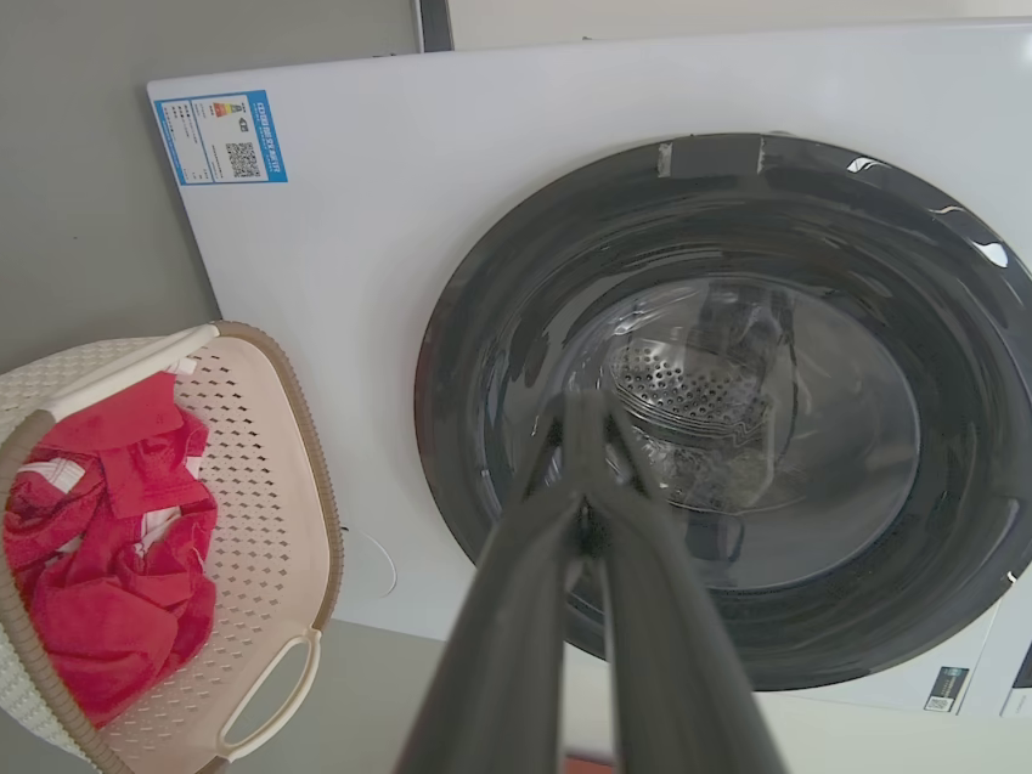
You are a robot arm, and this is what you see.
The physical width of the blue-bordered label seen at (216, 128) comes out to 64 mm.
